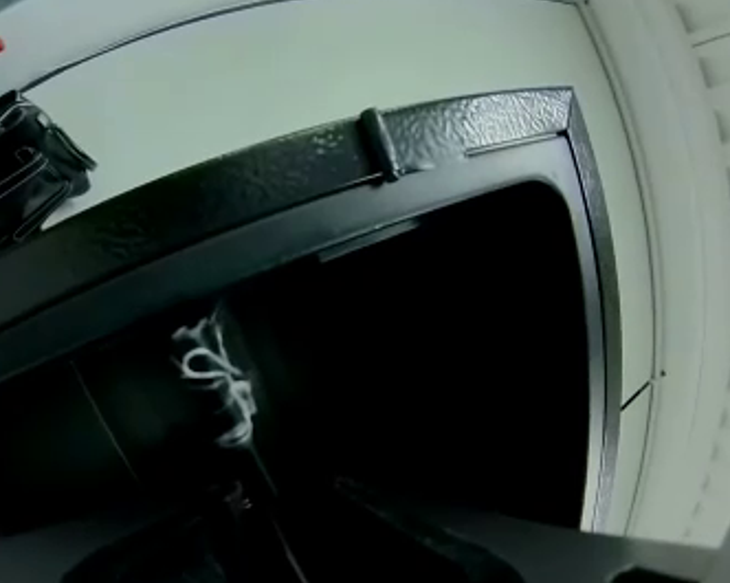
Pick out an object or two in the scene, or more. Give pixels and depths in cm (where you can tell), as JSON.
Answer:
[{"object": "dark open fridge", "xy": [451, 337]}, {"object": "shelf", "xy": [209, 221], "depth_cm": 8.1}]

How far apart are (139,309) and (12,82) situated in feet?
3.18

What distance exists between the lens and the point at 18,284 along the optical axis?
0.06 metres

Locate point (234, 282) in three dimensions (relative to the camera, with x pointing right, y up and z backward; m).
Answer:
(-0.035, 0.003, -0.085)

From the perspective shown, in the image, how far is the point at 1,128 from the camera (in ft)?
0.97

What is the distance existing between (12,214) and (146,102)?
1.272 ft

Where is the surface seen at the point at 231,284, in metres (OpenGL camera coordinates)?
(-0.036, 0.002, -0.086)

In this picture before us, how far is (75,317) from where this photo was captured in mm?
67

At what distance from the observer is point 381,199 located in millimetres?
102

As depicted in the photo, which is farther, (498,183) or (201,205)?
(498,183)

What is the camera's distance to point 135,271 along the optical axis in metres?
0.07

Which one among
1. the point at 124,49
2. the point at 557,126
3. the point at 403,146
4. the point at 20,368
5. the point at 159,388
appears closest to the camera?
the point at 20,368

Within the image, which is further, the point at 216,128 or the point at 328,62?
the point at 328,62

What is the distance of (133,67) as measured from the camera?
583 millimetres

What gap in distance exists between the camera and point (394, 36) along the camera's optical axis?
32.73 inches

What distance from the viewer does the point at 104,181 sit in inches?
22.13

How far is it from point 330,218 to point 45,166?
60.3cm
